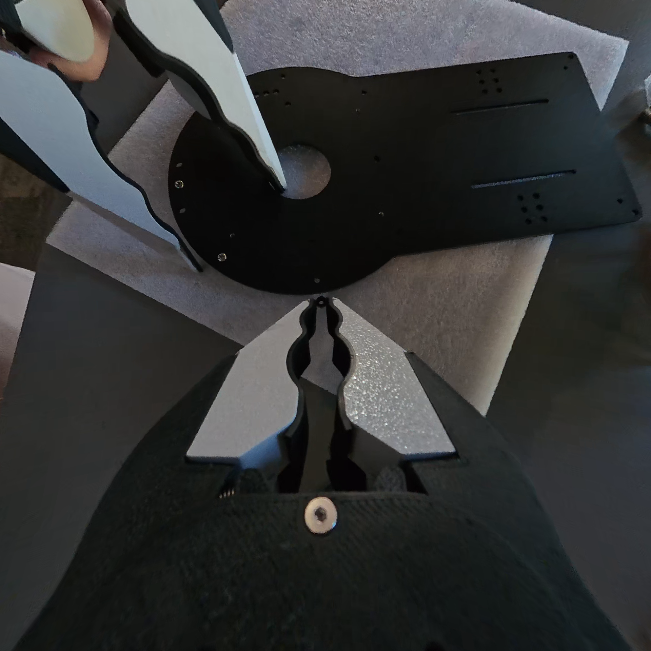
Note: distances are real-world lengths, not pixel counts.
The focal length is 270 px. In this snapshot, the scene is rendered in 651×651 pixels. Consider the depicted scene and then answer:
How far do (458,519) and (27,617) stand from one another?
21.9 centimetres

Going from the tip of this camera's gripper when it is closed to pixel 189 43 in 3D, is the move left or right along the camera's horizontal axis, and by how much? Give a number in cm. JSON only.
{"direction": "left", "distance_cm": 5.5}

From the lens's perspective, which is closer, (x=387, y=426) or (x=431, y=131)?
(x=387, y=426)

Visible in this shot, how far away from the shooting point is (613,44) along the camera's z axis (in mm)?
194

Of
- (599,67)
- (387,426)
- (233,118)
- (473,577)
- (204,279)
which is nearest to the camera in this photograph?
(473,577)

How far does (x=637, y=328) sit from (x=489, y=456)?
0.17m

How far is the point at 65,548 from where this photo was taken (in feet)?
0.46

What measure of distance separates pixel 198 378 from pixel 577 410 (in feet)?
0.69

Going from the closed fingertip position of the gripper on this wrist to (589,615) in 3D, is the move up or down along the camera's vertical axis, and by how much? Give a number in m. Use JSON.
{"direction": "down", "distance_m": 0.058}

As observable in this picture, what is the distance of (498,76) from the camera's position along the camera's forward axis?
186 millimetres

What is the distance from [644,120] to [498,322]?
0.595ft

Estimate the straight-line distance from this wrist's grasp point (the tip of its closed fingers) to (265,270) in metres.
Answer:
0.04

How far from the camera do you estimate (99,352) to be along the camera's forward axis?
16.0 centimetres

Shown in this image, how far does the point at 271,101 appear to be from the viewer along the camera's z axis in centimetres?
18.1

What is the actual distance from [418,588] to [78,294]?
0.22 m

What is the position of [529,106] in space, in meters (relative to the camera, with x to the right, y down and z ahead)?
(0.136, -0.146, 0.182)

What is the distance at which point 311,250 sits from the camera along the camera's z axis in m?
0.16

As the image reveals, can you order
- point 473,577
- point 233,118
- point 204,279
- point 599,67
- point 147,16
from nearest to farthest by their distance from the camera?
point 473,577
point 147,16
point 233,118
point 204,279
point 599,67

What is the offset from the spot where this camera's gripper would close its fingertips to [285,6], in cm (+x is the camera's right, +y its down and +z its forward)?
(-2.9, -22.7, 5.3)

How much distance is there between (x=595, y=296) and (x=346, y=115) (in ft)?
0.63

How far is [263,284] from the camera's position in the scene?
0.16 metres

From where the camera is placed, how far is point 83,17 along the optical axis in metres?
0.11

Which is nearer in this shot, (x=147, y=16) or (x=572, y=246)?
(x=147, y=16)

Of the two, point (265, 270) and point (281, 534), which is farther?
point (265, 270)

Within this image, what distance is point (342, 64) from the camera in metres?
0.20

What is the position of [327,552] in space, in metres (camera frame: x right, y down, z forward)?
(0.000, 0.038, 0.046)

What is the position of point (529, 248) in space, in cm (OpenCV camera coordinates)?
(12.4, -4.7, 16.6)
